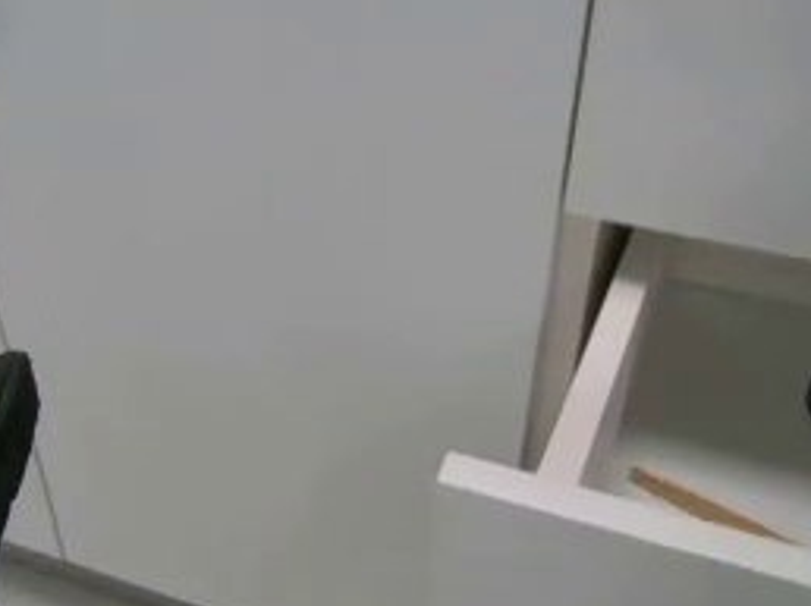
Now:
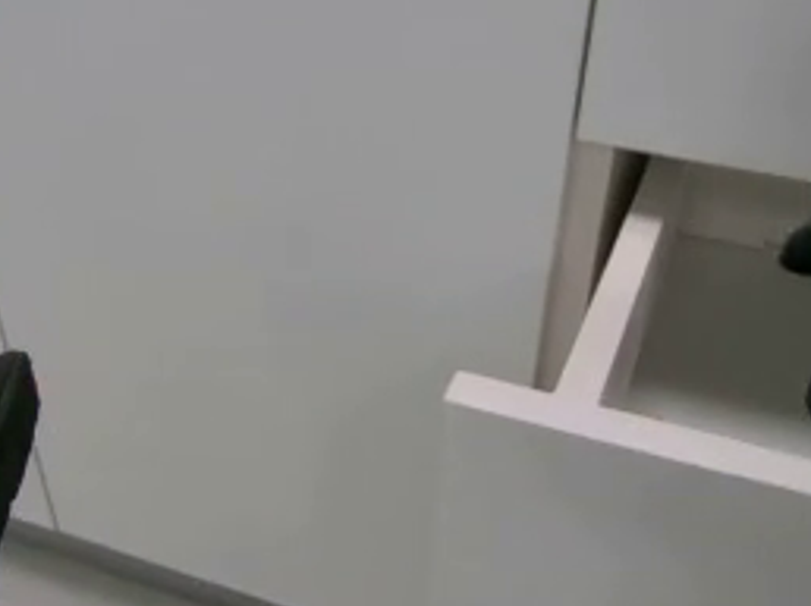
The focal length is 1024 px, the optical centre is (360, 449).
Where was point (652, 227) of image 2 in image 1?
[638, 290]
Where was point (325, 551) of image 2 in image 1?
[324, 585]
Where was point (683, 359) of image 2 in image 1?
[670, 410]
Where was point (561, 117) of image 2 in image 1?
[548, 190]
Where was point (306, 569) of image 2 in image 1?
[306, 602]
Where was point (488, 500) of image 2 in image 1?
[479, 570]
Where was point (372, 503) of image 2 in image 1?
[370, 542]
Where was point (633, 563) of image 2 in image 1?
out of view
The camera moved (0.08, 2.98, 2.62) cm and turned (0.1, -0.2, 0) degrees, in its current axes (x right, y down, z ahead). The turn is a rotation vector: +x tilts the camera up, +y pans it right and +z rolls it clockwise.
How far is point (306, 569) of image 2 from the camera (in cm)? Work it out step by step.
Match in image 1: (306, 602)
Lens distortion: small
Corrected for the turn = (306, 602) rotated by (-0.1, 0.2, 0) degrees = (310, 604)
Shift in y = 604 − 569 = 35 px
Pixels from centre = 604 − 449 = 155 px
Depth = (focal length × move down − pixels from centre × move ahead) / shift = (1024 × 2.98 − 155 × 2.62) / 35 = (3051.52 − 406.1) / 35 = 2645.42 / 35 = 75.6 cm
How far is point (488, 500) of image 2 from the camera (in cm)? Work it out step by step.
Match in image 1: (479, 570)
Lens distortion: small
Corrected for the turn = (479, 570) rotated by (-0.1, 0.2, 0) degrees = (483, 572)
Shift in y = 572 − 500 = 72 px
Pixels from centre = 572 − 449 = 123 px
Depth = (focal length × move down − pixels from centre × move ahead) / shift = (1024 × 2.98 − 123 × 2.62) / 72 = (3051.52 − 322.26) / 72 = 2729.26 / 72 = 37.9 cm
